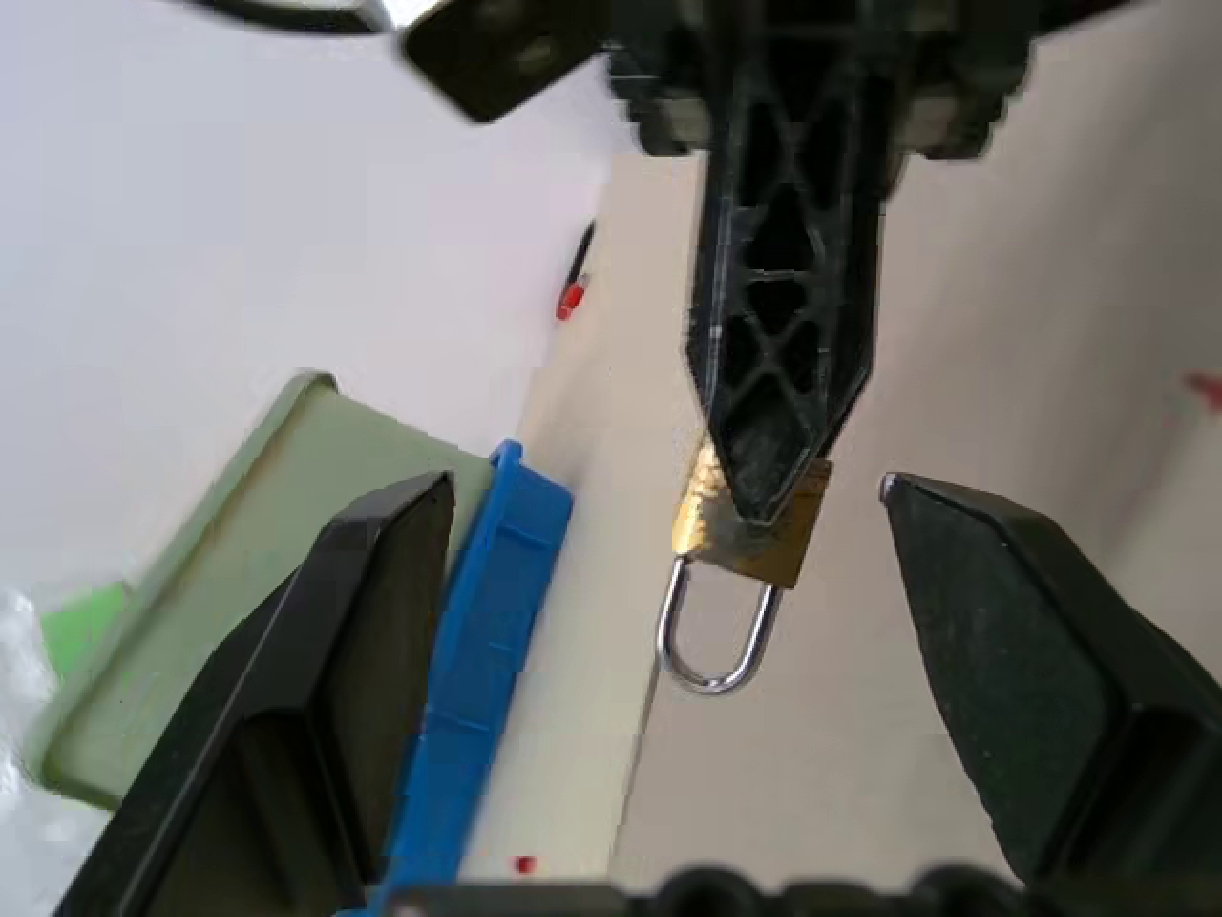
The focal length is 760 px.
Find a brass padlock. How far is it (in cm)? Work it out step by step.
Pixel: (711, 533)
Edges: (672, 548), (792, 586)
Apparent size = √((792 - 672)² + (586 - 548)²) = 126 px
True size ≈ 2.0 cm
Distance from the camera = focal length × true size / apparent size = 760 × 2.0 / 126 = 12.1 cm
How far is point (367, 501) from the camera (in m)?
0.09
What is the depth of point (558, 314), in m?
0.80
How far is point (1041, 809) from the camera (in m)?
0.07
